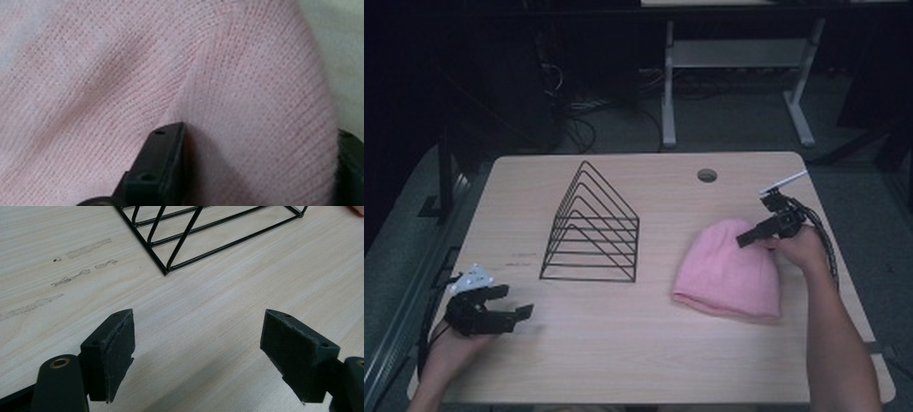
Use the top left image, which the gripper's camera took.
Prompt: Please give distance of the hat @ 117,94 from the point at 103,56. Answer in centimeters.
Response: 1.2 cm

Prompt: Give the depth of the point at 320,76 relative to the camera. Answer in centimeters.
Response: 8.0 cm

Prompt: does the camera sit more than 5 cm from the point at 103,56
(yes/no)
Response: Yes

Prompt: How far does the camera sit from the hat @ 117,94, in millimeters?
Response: 107 mm

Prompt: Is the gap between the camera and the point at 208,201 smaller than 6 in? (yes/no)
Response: Yes

